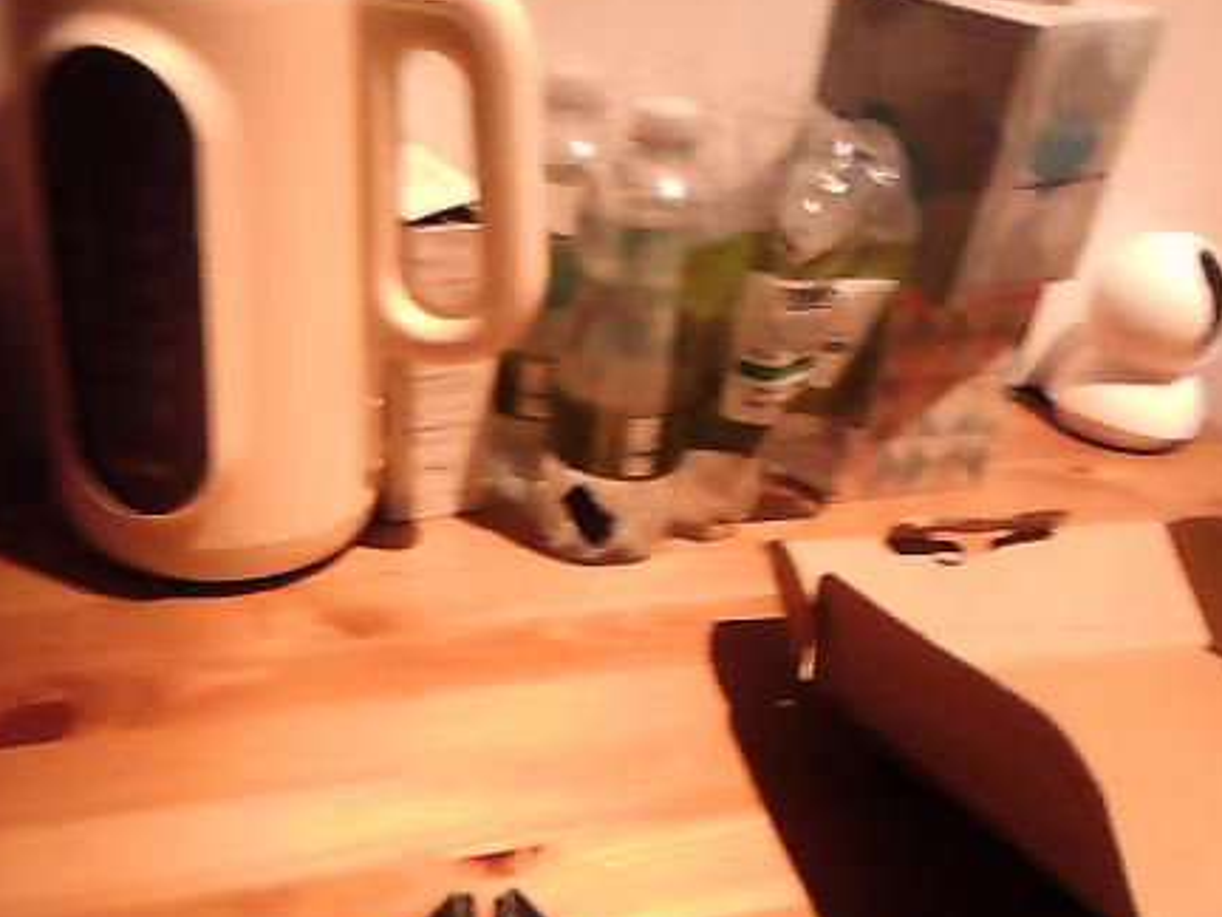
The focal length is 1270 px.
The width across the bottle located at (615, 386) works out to 4.8 centimetres.
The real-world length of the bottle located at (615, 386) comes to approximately 20.3 centimetres.
